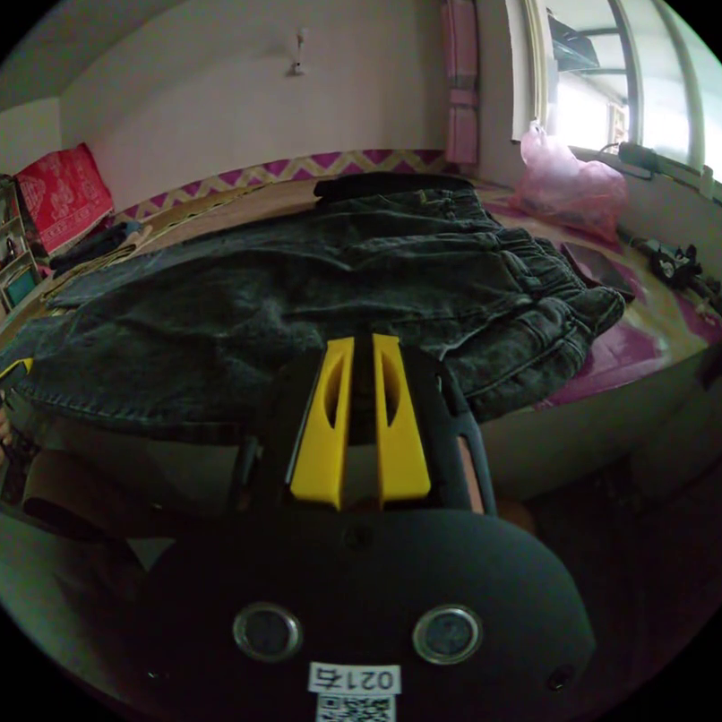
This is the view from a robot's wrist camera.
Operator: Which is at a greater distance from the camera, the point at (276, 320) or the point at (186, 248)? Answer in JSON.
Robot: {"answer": "point at (186, 248)"}
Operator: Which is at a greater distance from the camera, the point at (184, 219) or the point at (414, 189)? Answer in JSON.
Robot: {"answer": "point at (184, 219)"}
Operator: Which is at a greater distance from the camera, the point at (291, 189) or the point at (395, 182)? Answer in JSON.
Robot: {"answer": "point at (291, 189)"}
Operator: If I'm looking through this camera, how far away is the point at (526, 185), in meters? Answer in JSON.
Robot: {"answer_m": 0.62}
